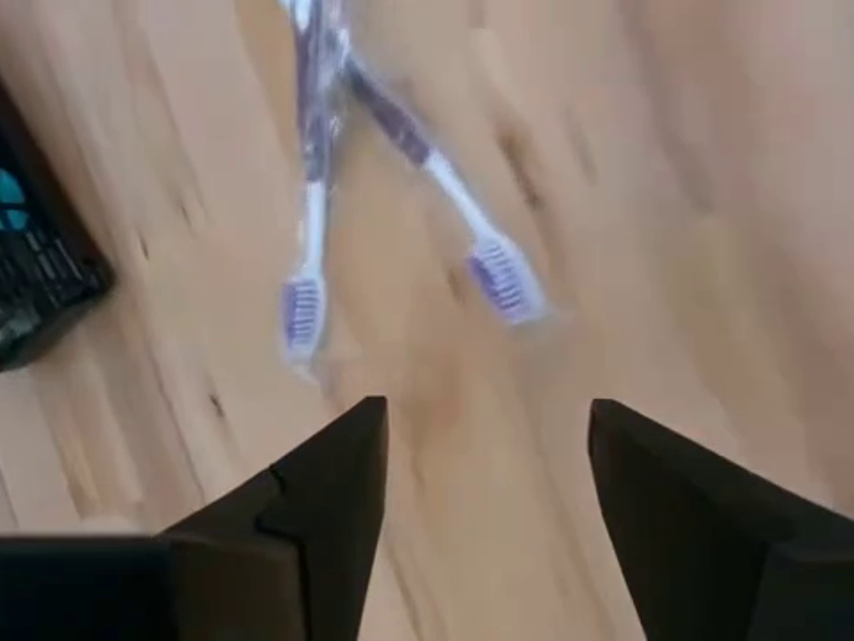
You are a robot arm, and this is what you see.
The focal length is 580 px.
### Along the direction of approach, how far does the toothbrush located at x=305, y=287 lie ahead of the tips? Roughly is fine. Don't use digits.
Twelve centimetres

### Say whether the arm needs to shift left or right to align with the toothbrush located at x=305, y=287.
Left

